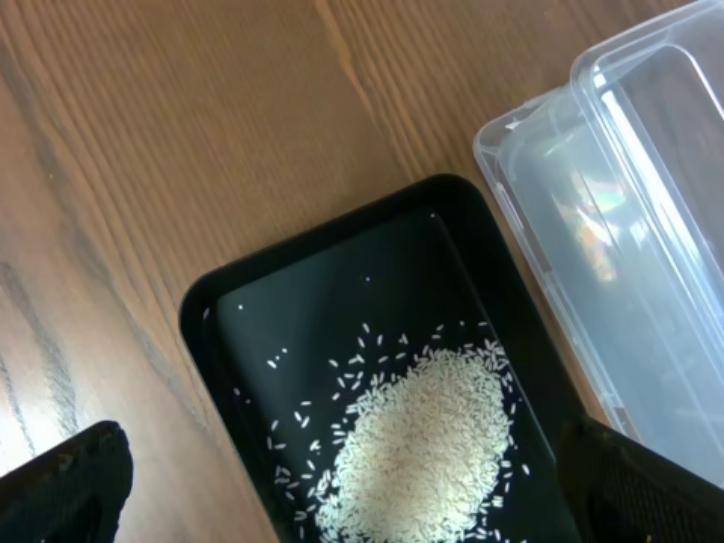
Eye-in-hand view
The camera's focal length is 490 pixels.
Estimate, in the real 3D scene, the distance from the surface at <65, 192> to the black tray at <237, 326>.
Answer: Roughly 4.8 in in a straight line.
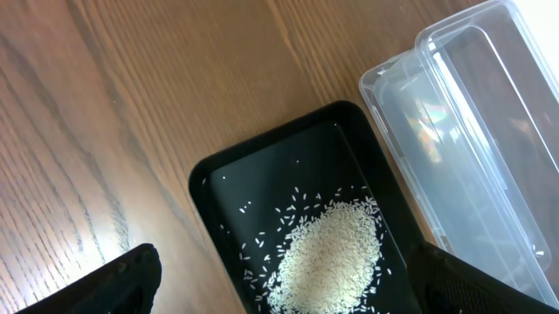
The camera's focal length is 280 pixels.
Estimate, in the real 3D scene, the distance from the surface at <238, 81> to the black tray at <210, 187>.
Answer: Roughly 4.6 in in a straight line.
